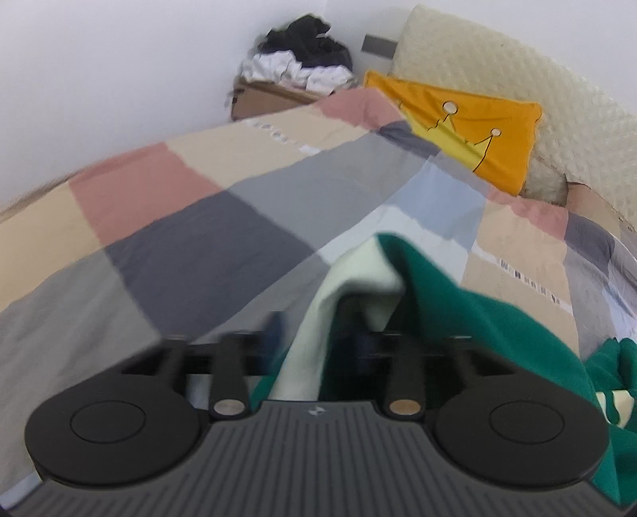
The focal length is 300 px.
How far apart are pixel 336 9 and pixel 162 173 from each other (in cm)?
130.6

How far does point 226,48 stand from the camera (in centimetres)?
88.9

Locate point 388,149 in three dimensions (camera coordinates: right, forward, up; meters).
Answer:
(0.150, 0.615, 0.222)

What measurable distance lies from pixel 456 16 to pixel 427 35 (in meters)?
0.146

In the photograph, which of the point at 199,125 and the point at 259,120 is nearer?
the point at 259,120

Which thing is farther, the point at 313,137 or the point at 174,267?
the point at 313,137

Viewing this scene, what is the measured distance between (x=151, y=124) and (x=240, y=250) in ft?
2.910

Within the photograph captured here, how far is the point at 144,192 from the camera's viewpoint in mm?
321

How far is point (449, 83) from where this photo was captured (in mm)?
853

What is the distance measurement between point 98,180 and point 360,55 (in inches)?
48.50

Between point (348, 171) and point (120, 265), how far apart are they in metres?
0.376

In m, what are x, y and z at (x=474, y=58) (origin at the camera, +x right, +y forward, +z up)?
(0.534, 0.764, 0.667)

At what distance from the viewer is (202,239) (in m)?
0.286

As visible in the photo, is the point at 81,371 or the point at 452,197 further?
the point at 452,197

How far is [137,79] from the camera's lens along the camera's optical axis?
711mm

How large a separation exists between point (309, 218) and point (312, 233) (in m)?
0.029

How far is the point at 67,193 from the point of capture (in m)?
0.283

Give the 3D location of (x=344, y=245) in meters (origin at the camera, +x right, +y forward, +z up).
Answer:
(0.027, 0.330, 0.005)

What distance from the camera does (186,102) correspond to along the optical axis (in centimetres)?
91.7

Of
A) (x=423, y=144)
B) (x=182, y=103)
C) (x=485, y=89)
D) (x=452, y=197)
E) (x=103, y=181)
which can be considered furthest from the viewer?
(x=182, y=103)

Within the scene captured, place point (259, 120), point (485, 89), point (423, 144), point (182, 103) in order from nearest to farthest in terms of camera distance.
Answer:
point (259, 120) < point (423, 144) < point (485, 89) < point (182, 103)

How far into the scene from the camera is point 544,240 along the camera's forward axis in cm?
49.0

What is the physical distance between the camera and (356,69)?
3.841 ft
